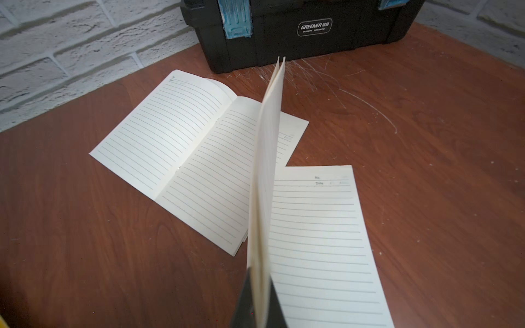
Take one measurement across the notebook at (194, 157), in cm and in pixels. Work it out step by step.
True size ≈ 21.4 cm
Endpoints: (161, 205), (237, 96)
Size in pixels = sqrt((237 - 161)^2 + (205 - 96)^2) = 133 px
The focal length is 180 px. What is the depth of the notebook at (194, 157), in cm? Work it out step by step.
Depth = focal length * true size / size in pixels = 180 * 21.4 / 133 = 29.0 cm
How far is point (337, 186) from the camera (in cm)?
24.4
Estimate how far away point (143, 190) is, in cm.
26.8
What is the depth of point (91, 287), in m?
0.220
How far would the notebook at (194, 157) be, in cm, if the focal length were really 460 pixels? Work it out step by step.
Depth = focal length * true size / size in pixels = 460 * 21.4 / 133 = 74.0 cm
